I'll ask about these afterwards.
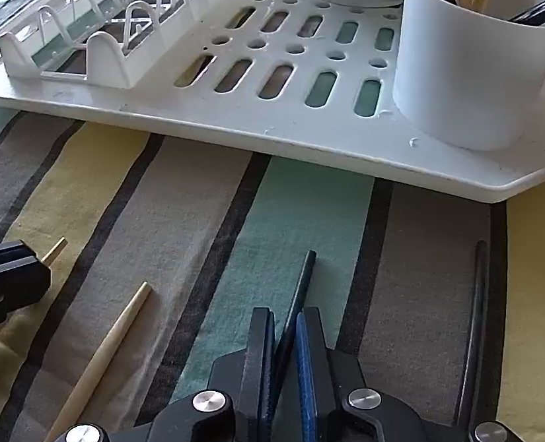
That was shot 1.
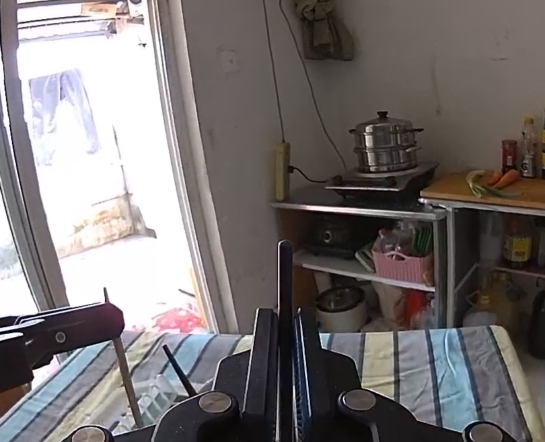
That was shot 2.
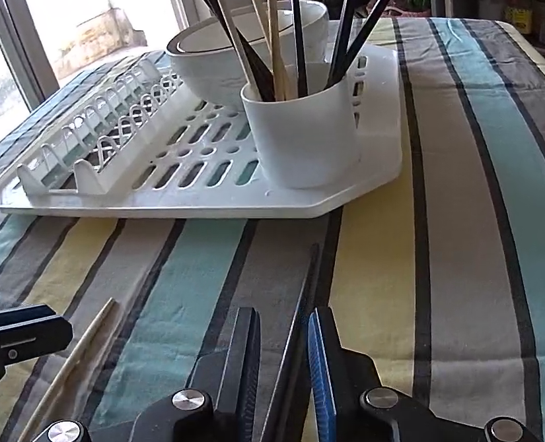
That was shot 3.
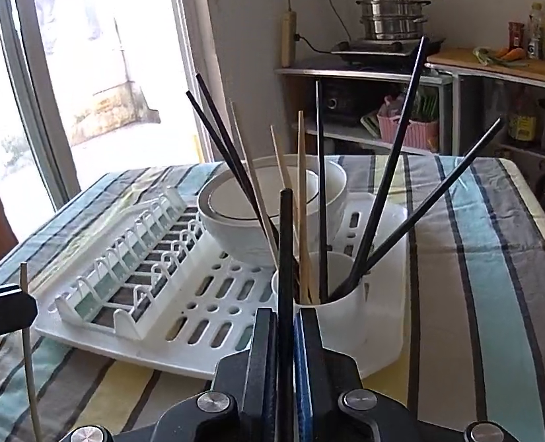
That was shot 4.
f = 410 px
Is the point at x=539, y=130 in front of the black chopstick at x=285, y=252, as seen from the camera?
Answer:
nope
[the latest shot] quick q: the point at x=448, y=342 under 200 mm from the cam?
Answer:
nope
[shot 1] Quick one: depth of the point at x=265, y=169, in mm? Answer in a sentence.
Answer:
The camera's distance to the point at x=265, y=169 comes out to 168 mm.
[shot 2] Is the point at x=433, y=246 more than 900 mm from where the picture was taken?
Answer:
yep
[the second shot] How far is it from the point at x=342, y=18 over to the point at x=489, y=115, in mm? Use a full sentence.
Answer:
The estimated distance from the point at x=489, y=115 to the point at x=342, y=18 is 805 mm.
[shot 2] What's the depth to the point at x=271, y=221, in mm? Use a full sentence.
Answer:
Seen from the camera, the point at x=271, y=221 lies at a depth of 1692 mm.
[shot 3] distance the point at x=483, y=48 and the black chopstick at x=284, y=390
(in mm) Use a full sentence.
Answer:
A straight line from the point at x=483, y=48 to the black chopstick at x=284, y=390 would be 441 mm long.
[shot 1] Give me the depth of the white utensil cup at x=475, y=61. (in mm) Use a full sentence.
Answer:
The depth of the white utensil cup at x=475, y=61 is 124 mm.
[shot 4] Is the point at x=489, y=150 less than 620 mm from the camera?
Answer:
nope
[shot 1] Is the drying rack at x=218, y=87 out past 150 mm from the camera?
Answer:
yep
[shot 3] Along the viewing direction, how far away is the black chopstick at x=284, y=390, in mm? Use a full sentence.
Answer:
The image puts the black chopstick at x=284, y=390 at a depth of 171 mm.
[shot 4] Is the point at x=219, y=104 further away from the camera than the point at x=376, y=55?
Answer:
yep
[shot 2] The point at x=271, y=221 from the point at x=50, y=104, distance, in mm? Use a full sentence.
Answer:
The segment joining the point at x=271, y=221 and the point at x=50, y=104 has a length of 2065 mm.
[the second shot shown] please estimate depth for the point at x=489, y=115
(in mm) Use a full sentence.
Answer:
The image puts the point at x=489, y=115 at a depth of 1401 mm.
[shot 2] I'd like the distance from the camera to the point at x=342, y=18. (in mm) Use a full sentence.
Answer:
Seen from the camera, the point at x=342, y=18 lies at a depth of 1708 mm.
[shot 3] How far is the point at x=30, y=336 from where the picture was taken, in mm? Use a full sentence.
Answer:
From where the picture was taken, the point at x=30, y=336 is about 167 mm away.
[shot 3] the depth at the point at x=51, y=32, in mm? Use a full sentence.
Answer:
In camera coordinates, the point at x=51, y=32 has a depth of 2113 mm.
